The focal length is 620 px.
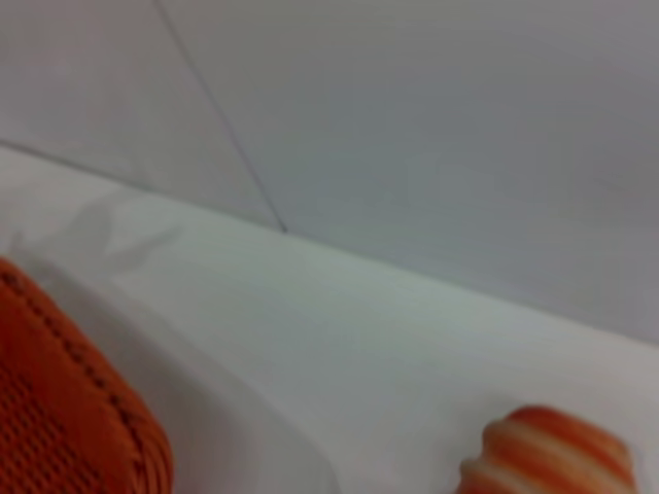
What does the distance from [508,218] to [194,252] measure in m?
0.24

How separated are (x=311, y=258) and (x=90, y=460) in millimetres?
164

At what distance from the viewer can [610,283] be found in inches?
10.35

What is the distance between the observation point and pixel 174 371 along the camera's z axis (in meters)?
0.36

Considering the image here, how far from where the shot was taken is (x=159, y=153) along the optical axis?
435mm

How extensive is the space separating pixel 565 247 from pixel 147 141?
0.29 metres

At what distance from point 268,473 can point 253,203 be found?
17.6 cm

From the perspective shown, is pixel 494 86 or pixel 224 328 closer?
pixel 494 86

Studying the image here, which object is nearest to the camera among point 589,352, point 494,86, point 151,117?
point 494,86

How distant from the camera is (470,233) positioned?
292mm

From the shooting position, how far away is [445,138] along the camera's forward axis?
25.1cm

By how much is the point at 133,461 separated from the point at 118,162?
0.33 metres

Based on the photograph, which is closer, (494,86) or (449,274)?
(494,86)

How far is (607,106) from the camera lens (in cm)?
19.7

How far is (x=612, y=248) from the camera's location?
0.25 m

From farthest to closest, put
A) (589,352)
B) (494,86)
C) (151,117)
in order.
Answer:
(151,117) → (589,352) → (494,86)

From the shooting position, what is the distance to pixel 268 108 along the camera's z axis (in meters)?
0.31

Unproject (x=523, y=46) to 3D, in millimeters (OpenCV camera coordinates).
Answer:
(59, -64, 198)

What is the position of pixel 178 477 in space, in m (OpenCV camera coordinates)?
(-0.078, 0.113, 0.310)

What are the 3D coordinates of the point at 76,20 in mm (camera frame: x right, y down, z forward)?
(-147, -130, 358)

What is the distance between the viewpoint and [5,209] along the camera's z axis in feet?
1.81

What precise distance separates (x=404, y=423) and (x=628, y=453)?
3.76 inches

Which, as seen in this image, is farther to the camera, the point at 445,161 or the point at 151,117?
the point at 151,117
